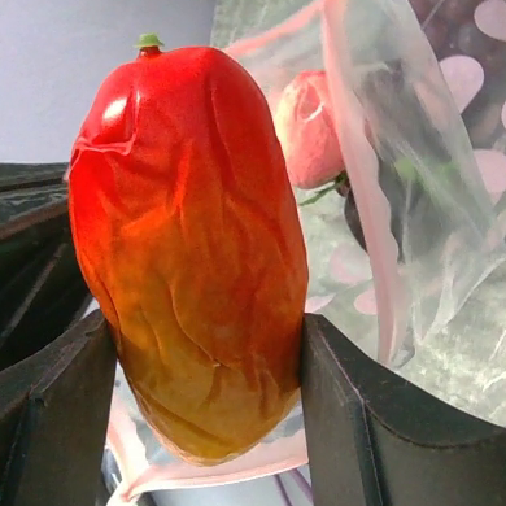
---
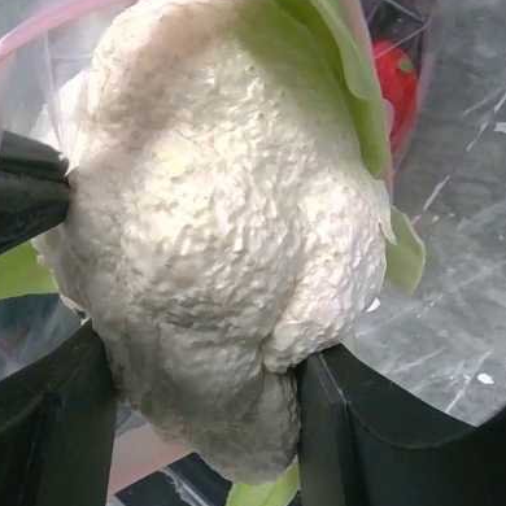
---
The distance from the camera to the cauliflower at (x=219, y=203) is 0.099 m.
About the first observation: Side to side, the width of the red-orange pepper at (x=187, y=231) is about 0.050 m.
